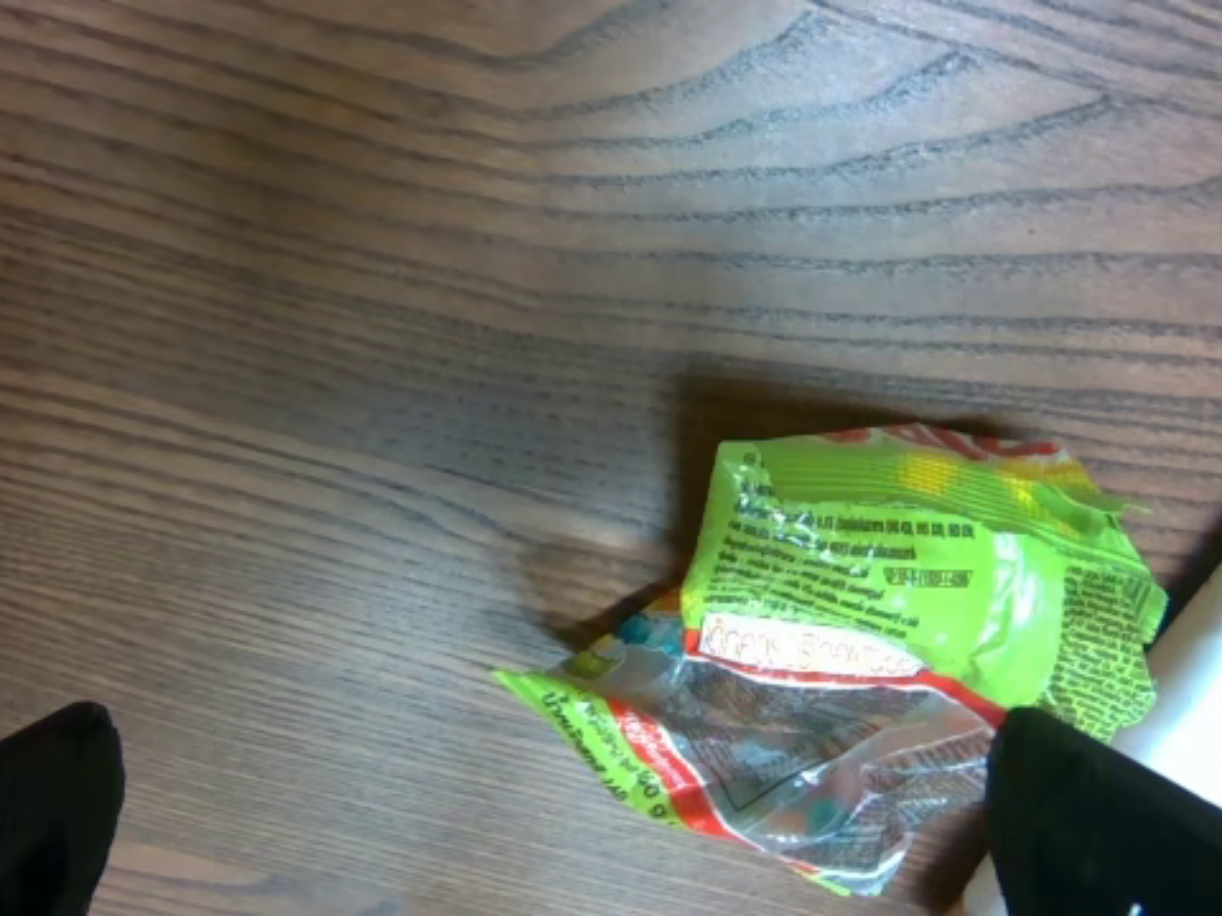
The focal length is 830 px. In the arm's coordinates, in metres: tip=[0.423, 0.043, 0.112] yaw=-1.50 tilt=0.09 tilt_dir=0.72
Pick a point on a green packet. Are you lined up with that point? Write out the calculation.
Green packet: at (922, 594)
Where the gripper would land: (565, 414)
Offset right in the image ≈ 0.072 m
Offset up in the image ≈ -0.017 m
Image right, in the arm's axes = (cos(yaw), sin(yaw)) = (cos(-1.50), sin(-1.50)) = (0.071, -0.997)
Image up, in the arm's axes = (-sin(yaw), cos(yaw)) = (0.997, 0.071)
Move = offset right · image right + offset up · image up = 0.072 · (0.071, -0.997) + (-0.017) · (0.997, 0.071) = (-0.012, -0.073) m
Target = tip + move = (0.423, 0.043) + (-0.012, -0.073) = (0.411, -0.030) m
Length of the move = √((-0.012)² + (-0.073)²) = 0.074 m
Lined up (within 0.02 m)? 0.074 ≥ 0.02, so no
